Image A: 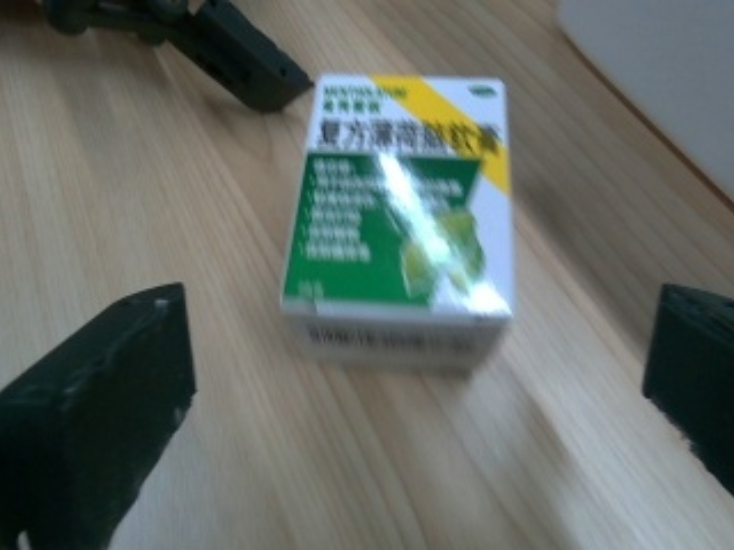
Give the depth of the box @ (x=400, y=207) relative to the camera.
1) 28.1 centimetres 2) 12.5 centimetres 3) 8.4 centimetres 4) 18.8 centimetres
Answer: 2
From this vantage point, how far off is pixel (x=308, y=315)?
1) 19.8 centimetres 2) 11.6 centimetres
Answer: 2
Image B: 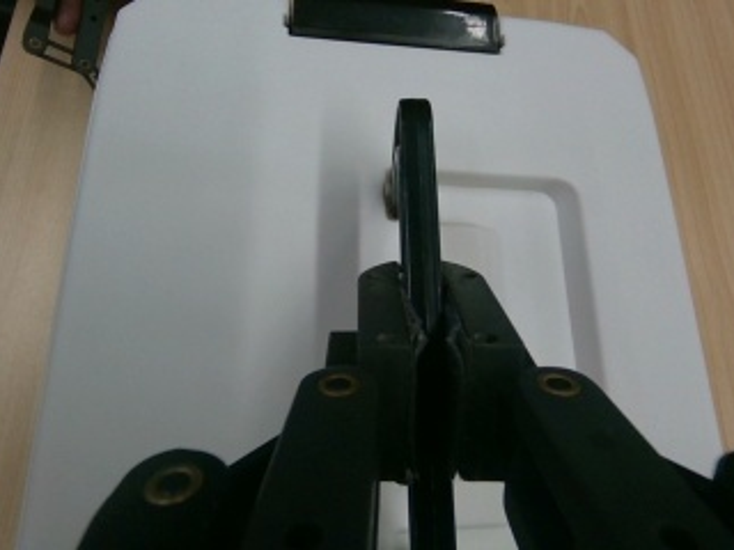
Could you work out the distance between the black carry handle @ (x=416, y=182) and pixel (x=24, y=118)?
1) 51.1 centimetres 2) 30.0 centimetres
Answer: 2
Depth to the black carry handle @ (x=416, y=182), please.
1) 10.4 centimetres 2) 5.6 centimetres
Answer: 1
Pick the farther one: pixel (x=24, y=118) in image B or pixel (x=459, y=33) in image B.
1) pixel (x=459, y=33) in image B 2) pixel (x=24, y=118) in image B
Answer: 2
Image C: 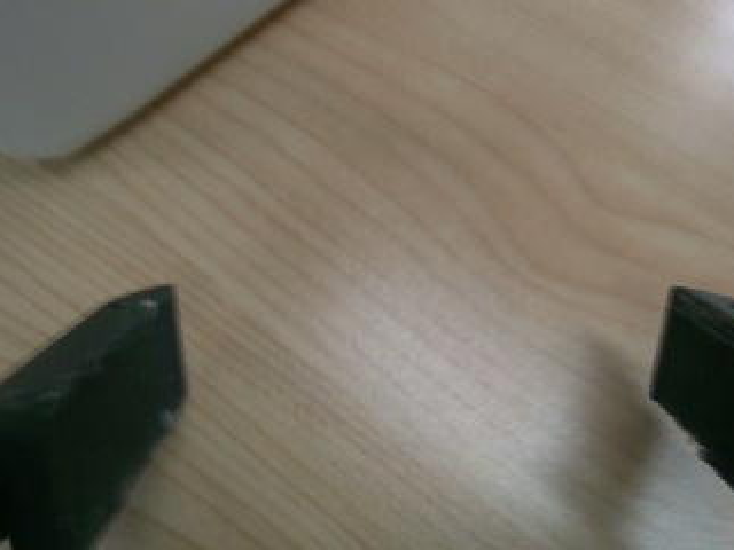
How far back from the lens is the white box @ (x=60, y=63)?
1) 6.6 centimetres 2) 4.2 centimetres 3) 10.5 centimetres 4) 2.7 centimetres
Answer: 3
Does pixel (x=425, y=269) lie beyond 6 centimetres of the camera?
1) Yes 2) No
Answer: 1
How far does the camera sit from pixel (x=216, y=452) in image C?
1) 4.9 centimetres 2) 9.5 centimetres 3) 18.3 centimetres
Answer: 2
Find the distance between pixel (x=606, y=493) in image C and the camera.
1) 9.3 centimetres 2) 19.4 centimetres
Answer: 1
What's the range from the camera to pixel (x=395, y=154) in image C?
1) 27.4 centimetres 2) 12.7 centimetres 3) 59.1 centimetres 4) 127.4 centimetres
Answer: 2
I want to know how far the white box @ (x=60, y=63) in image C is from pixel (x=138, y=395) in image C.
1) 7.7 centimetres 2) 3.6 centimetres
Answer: 1
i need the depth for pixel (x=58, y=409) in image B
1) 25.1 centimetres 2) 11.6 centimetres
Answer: 2
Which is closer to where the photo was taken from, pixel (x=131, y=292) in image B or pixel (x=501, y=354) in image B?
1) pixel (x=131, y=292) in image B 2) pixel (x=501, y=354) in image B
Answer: 2
